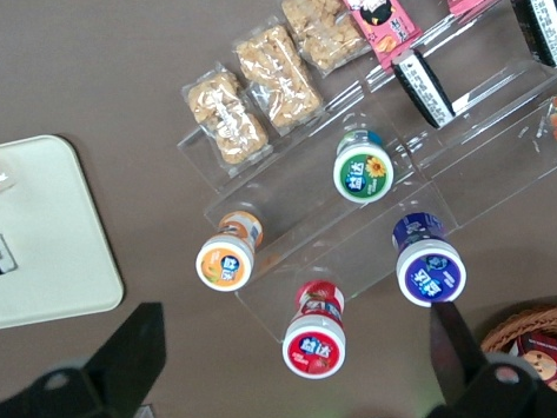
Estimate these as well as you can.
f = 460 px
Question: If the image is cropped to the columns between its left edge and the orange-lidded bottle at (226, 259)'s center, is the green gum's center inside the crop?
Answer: No.

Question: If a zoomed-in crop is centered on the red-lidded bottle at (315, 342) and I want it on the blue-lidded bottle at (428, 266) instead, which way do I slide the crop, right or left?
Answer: Right.

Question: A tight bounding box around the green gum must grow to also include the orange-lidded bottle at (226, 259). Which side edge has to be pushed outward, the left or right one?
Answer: Left.

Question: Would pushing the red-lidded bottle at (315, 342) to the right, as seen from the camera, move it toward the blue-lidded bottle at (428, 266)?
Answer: Yes.

